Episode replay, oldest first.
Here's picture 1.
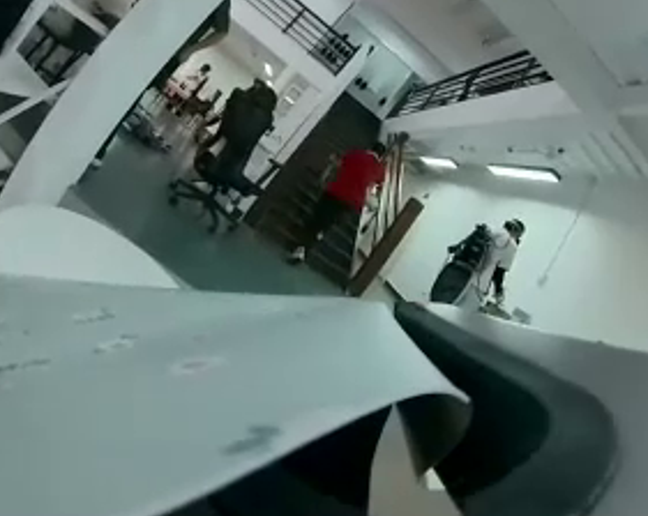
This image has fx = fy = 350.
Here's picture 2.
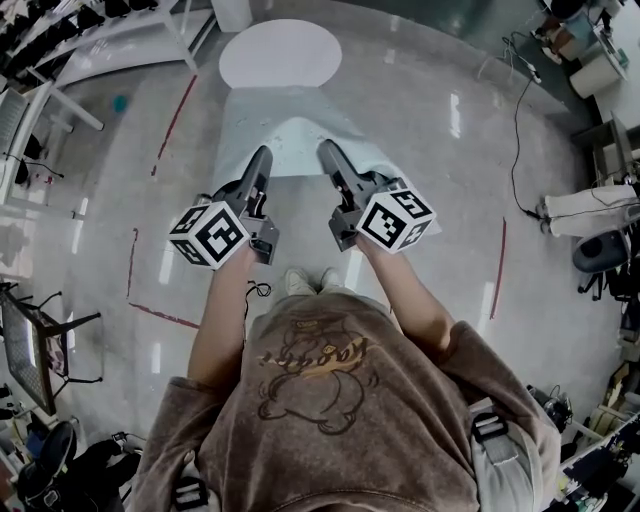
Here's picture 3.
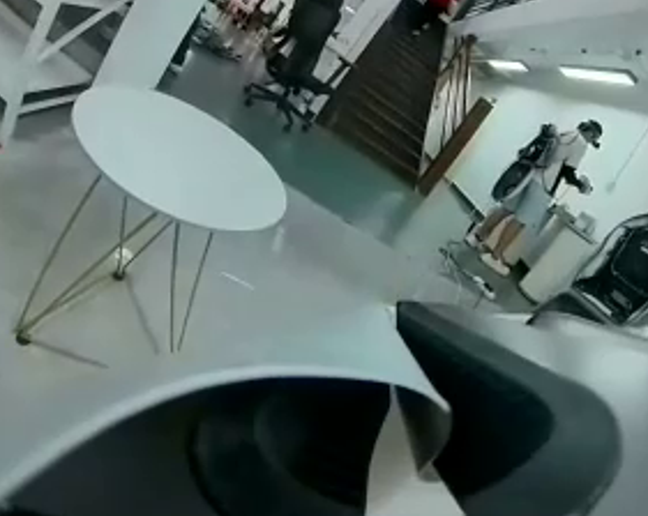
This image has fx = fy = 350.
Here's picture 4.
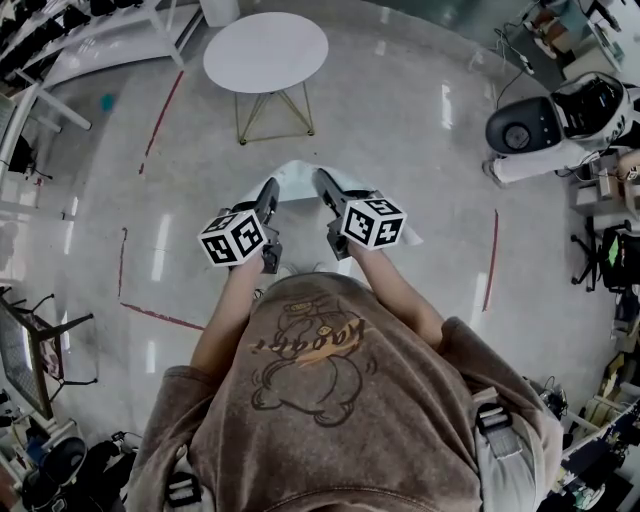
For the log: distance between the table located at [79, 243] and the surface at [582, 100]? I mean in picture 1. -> Roughly 273 centimeters.
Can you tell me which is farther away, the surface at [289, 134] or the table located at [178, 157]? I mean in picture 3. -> The surface at [289, 134].
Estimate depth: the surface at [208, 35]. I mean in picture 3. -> Roughly 319 centimeters.
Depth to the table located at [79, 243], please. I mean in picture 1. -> Roughly 77 centimeters.
